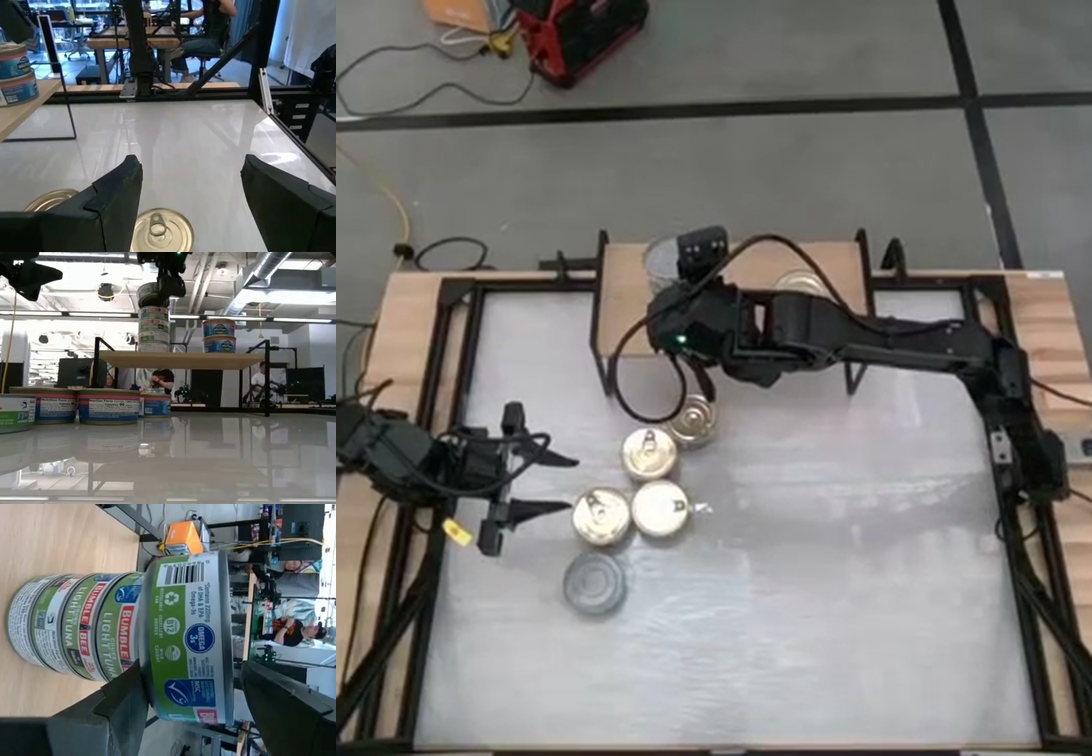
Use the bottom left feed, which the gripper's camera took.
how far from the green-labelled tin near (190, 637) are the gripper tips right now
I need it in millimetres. 28 millimetres
